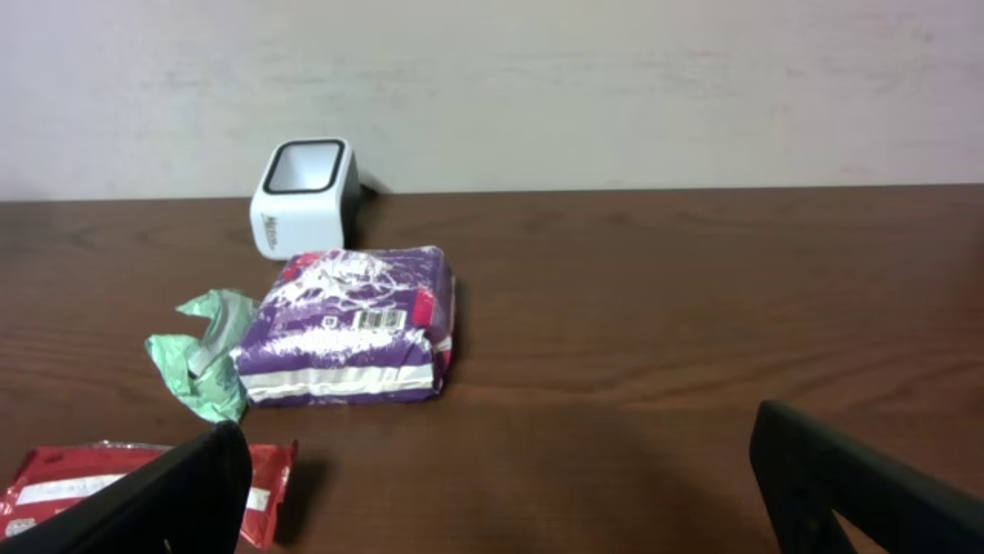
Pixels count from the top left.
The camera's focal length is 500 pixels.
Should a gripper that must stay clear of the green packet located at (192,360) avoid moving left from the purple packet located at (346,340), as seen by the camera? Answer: yes
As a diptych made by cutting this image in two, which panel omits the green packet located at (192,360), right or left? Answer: right
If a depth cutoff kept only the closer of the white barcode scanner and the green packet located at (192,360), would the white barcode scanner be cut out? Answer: yes
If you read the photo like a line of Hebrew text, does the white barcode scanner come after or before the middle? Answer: after
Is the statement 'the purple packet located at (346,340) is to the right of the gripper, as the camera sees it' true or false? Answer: false
